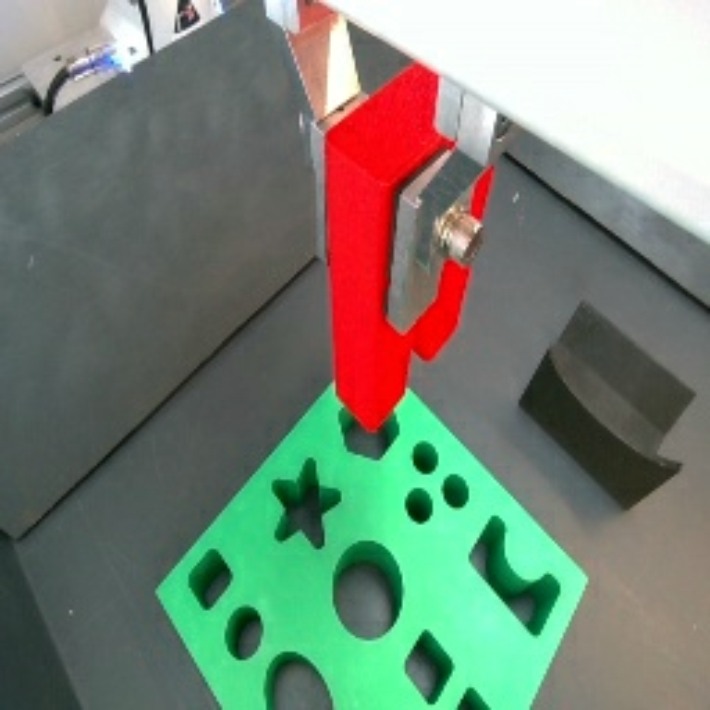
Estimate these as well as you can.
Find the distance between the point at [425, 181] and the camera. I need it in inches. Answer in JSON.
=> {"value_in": 4.6}
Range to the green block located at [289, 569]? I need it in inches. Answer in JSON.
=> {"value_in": 12.8}
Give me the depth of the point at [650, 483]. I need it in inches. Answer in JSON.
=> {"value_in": 14.2}
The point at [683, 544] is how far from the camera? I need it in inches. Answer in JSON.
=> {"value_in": 15.2}
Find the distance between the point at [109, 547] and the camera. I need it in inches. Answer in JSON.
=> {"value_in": 14.8}
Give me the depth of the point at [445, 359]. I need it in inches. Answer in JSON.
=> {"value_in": 18.3}
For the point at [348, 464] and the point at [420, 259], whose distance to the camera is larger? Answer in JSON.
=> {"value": "point at [348, 464]"}
